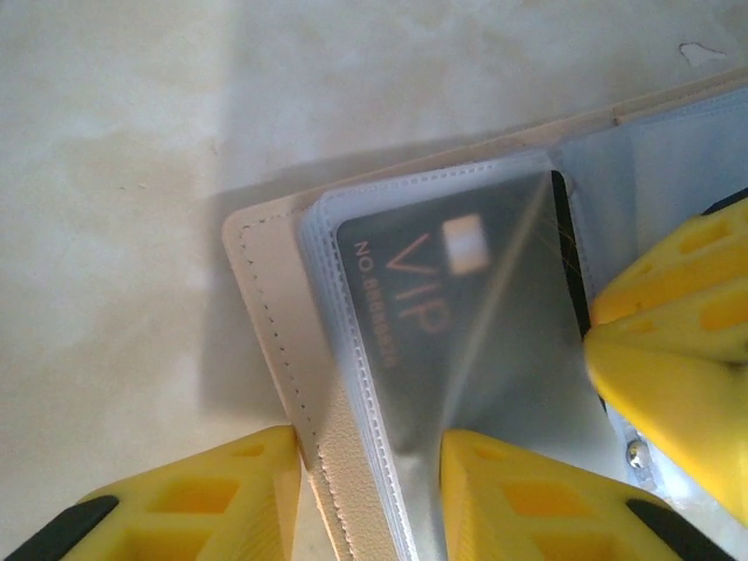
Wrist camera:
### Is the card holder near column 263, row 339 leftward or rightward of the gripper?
left

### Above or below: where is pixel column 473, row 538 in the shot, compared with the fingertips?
below

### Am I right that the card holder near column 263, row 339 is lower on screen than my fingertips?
no

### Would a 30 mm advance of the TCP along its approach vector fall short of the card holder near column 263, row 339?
no

